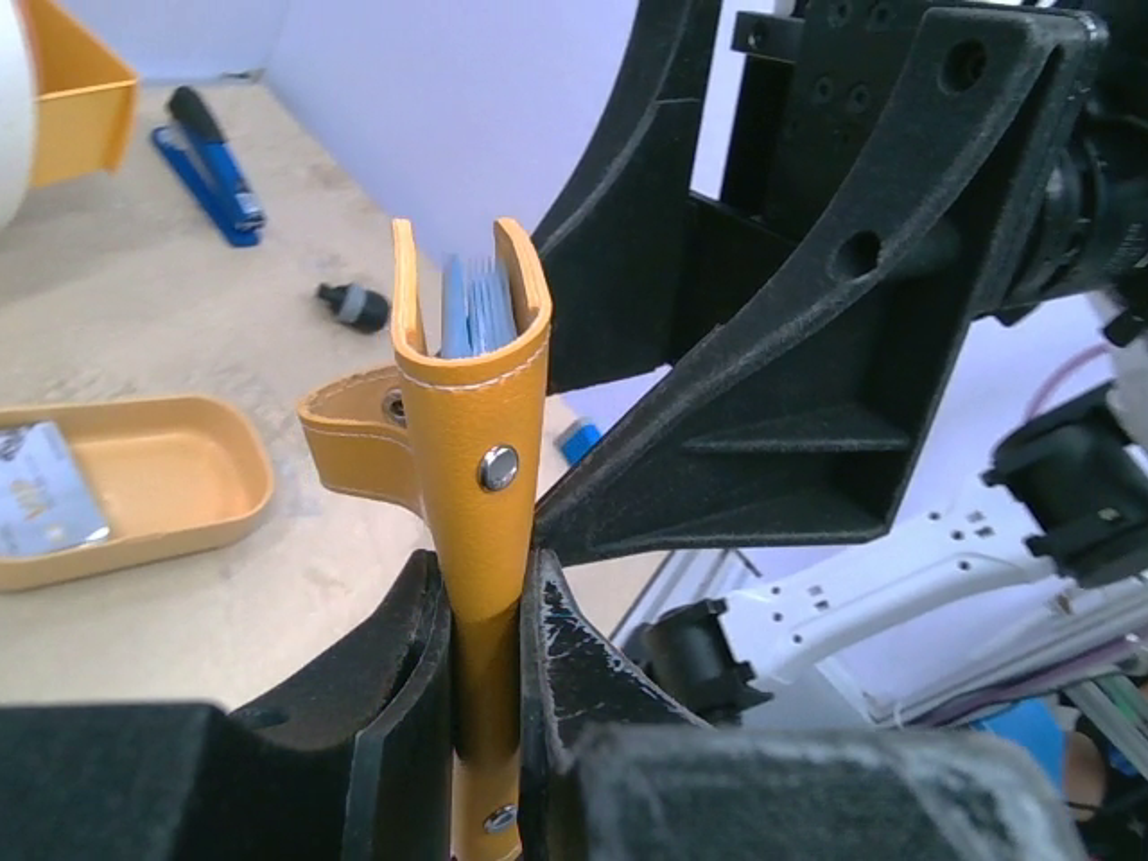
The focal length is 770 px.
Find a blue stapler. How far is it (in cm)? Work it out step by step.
Position in the image: (189, 142)
Edges: (167, 105), (254, 243)
Size in pixels = sqrt((254 - 167)**2 + (243 - 105)**2) = 163 px
Real size ~ 14.7 cm
Distance from the camera = focal length * real size / size in pixels = 770 * 14.7 / 163 = 69.4 cm
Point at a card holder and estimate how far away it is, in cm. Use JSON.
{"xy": [426, 426], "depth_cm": 9.9}
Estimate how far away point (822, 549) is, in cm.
78.1
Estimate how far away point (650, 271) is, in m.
0.206
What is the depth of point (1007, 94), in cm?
11.7
